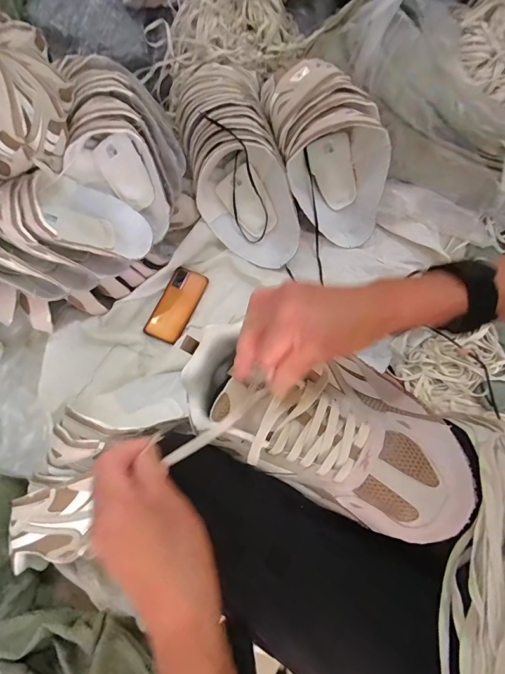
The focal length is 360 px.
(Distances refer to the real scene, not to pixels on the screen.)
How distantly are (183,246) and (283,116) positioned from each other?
0.318 m

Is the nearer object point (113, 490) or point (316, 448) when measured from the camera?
point (113, 490)

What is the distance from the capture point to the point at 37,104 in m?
0.516

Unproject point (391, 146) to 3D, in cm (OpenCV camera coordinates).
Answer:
(26.5, -36.5, 68.8)

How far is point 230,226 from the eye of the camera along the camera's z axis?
2.561 ft

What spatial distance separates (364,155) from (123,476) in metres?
0.746

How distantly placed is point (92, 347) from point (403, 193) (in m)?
0.725

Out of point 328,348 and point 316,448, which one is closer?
point 328,348

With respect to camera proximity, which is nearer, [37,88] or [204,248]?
[37,88]

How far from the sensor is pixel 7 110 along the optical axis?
18.50 inches

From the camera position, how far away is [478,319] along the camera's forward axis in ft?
0.882

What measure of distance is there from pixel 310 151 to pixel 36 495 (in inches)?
30.73

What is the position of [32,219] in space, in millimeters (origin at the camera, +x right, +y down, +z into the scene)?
(-353, -188, 576)

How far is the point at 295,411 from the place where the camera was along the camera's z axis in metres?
0.312

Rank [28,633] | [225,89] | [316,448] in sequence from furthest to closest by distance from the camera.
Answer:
[225,89]
[28,633]
[316,448]

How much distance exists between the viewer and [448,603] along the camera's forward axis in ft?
0.982

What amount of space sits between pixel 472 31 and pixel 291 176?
16.21 inches

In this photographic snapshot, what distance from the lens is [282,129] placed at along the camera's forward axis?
699mm

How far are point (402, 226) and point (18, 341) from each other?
85.2 cm

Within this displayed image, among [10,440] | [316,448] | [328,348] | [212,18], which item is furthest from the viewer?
[212,18]

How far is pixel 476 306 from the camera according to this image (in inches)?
10.30

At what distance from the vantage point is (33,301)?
64.4 cm

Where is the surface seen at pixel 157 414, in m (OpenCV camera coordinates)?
(-0.173, 0.142, 0.655)
